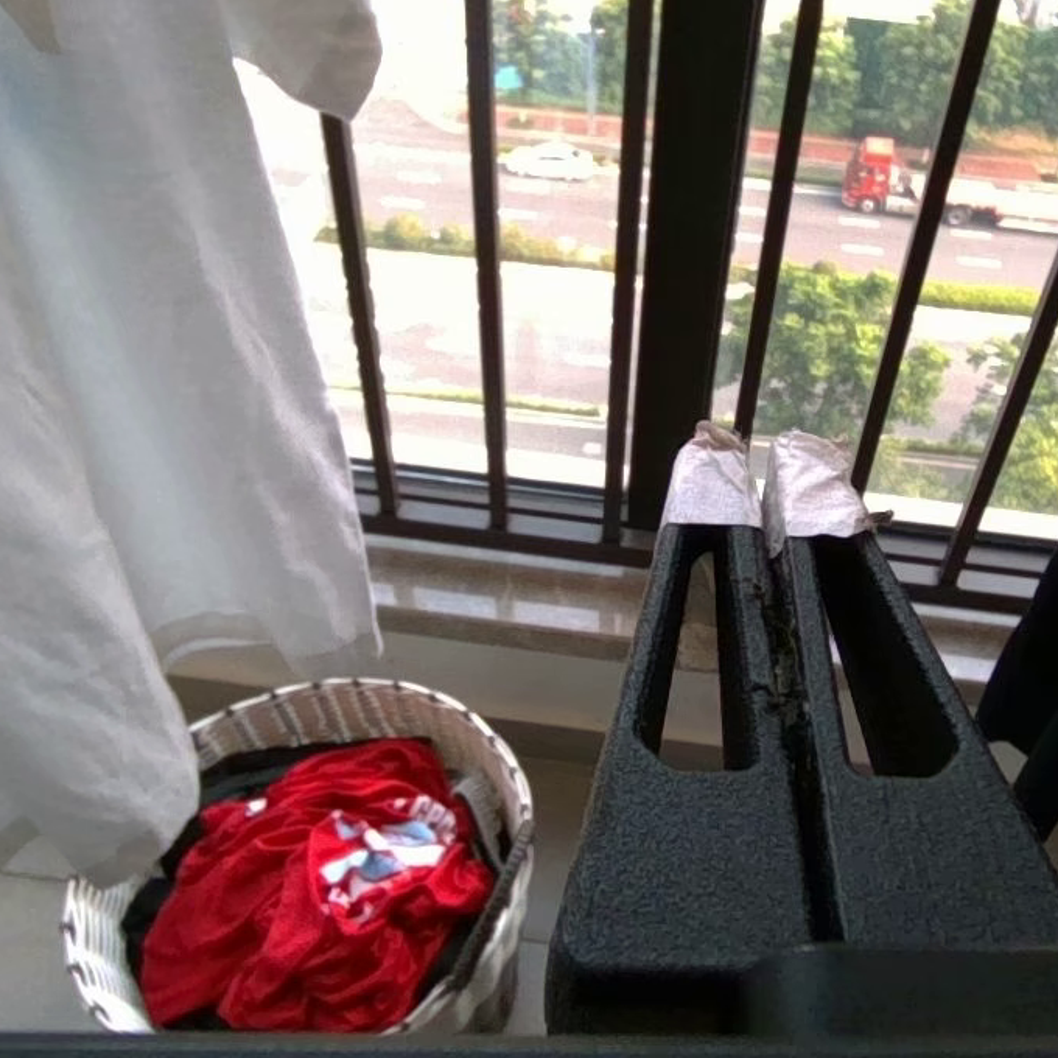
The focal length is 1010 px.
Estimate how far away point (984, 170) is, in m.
0.80
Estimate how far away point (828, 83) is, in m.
0.77
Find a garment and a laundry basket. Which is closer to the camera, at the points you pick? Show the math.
Garment: pixel (332, 889), depth ≈ 78.2 cm
Laundry basket: pixel (422, 705), depth ≈ 94.2 cm
Depths: 78.2 < 94.2
Closer: garment
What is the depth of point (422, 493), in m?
1.23
